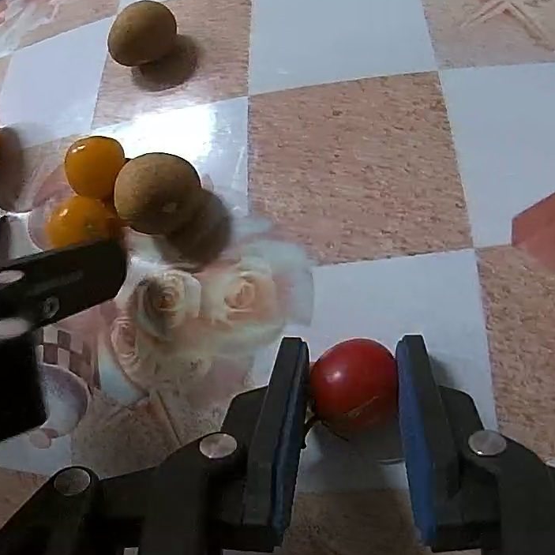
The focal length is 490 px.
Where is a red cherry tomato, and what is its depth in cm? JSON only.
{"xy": [354, 377], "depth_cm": 11.1}
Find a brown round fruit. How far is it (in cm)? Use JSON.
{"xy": [156, 189], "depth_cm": 13.1}
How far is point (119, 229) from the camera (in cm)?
15.1
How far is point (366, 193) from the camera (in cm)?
14.6
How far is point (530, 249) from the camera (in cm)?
13.5
